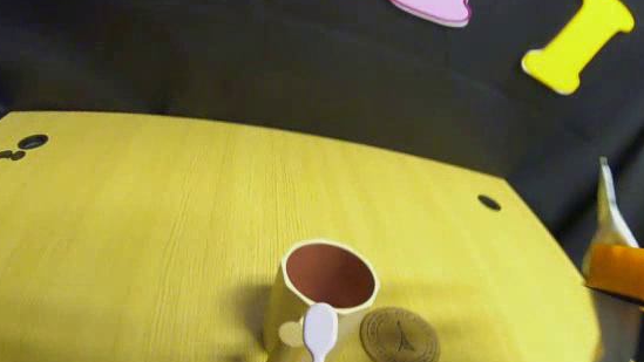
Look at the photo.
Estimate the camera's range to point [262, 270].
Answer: 38.5 cm
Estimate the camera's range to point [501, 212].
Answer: 68.6 cm
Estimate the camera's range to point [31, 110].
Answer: 56.0 cm
